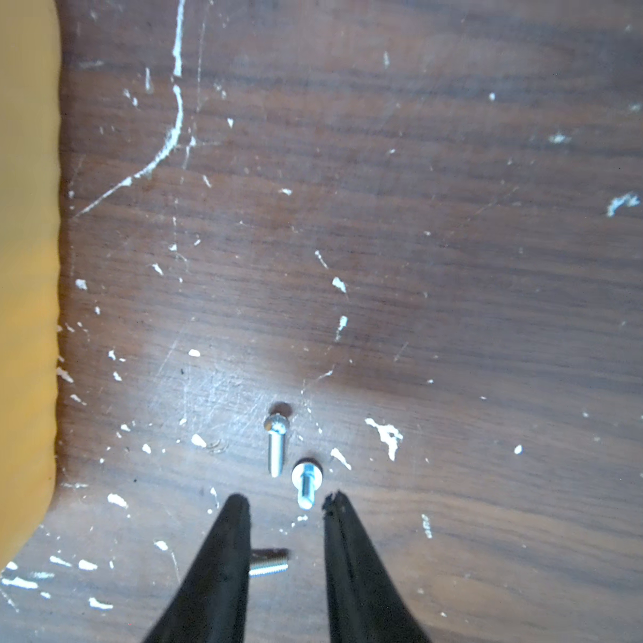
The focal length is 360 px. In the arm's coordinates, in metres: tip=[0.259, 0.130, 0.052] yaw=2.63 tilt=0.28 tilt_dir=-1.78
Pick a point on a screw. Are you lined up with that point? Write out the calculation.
Screw: at (307, 476)
Where the gripper would land: (292, 430)
Offset right in the image: about 0.006 m
Offset up in the image: about -0.017 m
Image right, in the arm's axes = (cos(yaw), sin(yaw)) = (cos(2.63), sin(2.63)) = (-0.872, 0.490)
Image up, in the arm's axes = (-sin(yaw), cos(yaw)) = (-0.490, -0.872)
Move = offset right * image right + offset up * image up = 0.006 * (-0.872, 0.490) + (-0.017) * (-0.490, -0.872) = (0.003, 0.018) m
Target = tip + move = (0.259, 0.130) + (0.003, 0.018) = (0.262, 0.148) m
Length of the move = sqrt(0.003^2 + 0.018^2) = 0.018 m
Lined up (within 0.02 m)? 0.018 < 0.02, so yes
